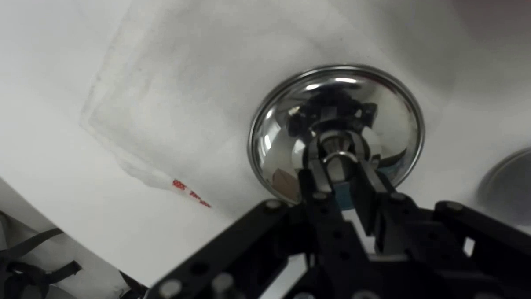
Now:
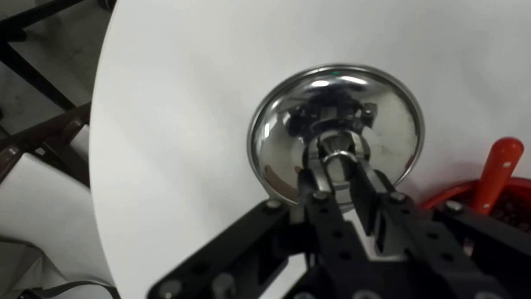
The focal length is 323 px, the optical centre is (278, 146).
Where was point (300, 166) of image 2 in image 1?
moved
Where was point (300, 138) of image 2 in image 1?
moved
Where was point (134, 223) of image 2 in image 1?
out of view
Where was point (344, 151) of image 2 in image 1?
moved
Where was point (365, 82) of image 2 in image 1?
moved
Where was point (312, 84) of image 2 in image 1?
moved
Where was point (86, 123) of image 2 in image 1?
out of view
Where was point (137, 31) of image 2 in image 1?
out of view
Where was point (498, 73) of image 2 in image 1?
out of view
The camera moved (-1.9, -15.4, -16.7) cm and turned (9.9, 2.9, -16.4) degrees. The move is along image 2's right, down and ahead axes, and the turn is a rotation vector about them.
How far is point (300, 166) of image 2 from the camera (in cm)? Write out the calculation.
Match in image 1: it moved, so can't triangulate
Depth ≈ 19.5 cm
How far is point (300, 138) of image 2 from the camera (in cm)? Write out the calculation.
Match in image 1: it moved, so can't triangulate
Depth ≈ 18.7 cm
